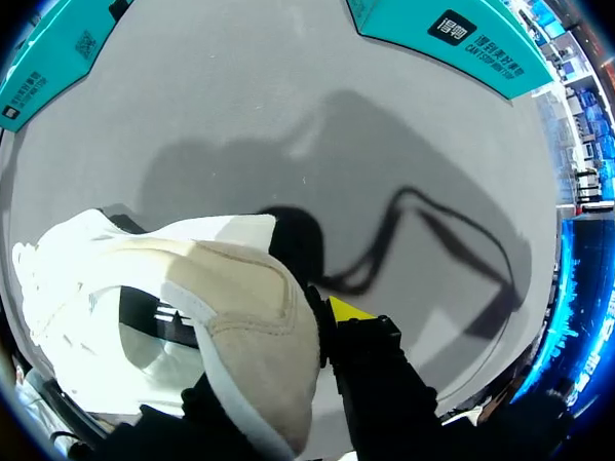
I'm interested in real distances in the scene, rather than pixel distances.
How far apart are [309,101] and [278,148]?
5.8 centimetres

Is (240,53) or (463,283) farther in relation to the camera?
(463,283)

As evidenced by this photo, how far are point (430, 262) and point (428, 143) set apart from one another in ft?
0.428

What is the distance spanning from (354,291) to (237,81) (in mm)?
230

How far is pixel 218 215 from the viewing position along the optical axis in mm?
172

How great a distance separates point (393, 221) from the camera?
0.196 meters

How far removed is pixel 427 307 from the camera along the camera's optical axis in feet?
0.677

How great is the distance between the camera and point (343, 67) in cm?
18.3

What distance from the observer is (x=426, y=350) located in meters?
0.210

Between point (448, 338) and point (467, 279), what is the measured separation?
0.081 meters

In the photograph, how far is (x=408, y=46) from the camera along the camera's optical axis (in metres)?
0.190

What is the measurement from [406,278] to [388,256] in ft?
0.110

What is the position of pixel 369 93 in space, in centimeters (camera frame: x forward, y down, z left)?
(18.8, -14.2, -6.4)

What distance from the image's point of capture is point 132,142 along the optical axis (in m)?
0.153

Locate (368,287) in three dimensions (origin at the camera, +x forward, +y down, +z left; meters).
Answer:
(0.194, 0.054, -0.056)

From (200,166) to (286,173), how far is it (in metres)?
0.077

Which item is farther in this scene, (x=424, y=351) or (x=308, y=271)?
(x=424, y=351)

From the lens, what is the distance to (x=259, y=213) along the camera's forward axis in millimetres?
178

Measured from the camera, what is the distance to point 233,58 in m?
0.165

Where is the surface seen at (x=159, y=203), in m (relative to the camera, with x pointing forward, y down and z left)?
(0.163, -0.022, 0.133)
